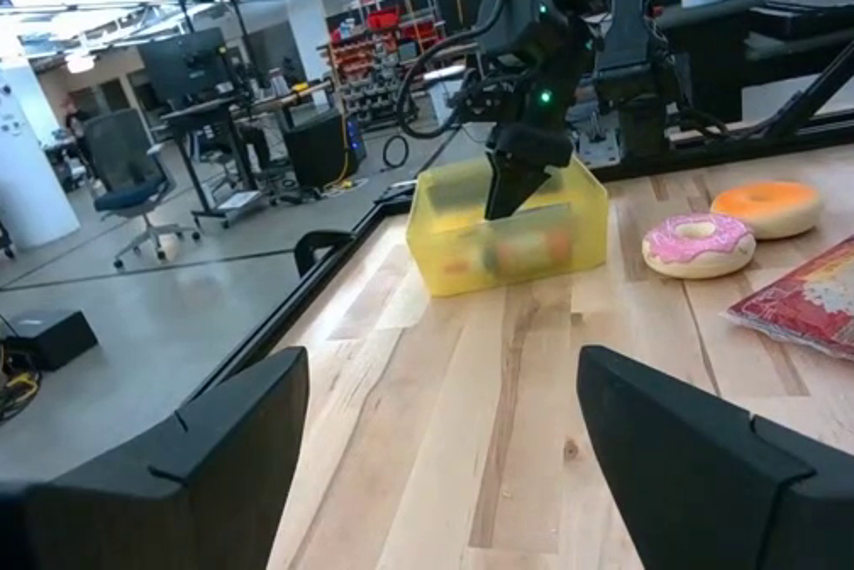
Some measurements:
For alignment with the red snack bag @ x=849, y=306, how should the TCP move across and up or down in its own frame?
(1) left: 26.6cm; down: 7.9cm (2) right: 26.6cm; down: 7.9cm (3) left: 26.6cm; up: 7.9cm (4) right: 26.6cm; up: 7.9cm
2
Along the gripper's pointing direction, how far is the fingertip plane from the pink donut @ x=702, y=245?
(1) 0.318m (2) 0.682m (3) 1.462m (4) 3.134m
1
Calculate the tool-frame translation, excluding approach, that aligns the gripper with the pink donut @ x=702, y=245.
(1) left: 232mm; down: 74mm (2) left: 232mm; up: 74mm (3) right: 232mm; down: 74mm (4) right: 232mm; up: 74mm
3
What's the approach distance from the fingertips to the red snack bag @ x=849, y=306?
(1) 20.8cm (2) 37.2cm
1
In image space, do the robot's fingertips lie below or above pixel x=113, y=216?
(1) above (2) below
2
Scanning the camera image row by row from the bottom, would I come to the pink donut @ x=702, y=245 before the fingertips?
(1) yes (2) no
2
